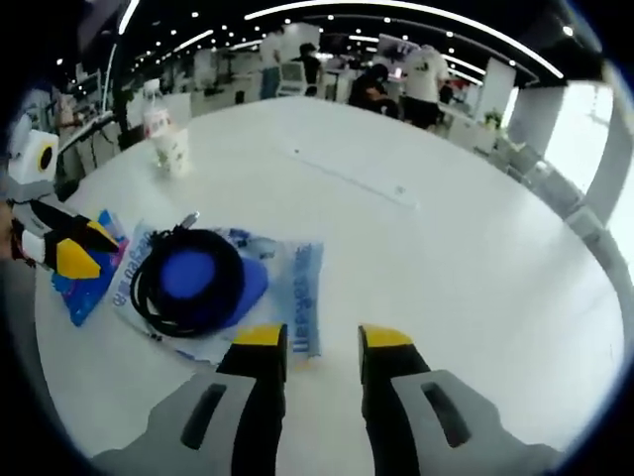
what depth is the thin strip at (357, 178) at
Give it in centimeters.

31.5 centimeters

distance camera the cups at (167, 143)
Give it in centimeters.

23.4 centimeters

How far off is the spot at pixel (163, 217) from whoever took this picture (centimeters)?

21.5 centimeters

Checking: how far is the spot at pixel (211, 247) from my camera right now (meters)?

0.166 meters

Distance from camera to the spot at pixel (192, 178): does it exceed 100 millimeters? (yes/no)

yes

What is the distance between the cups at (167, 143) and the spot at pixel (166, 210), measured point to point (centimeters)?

11.1 centimeters

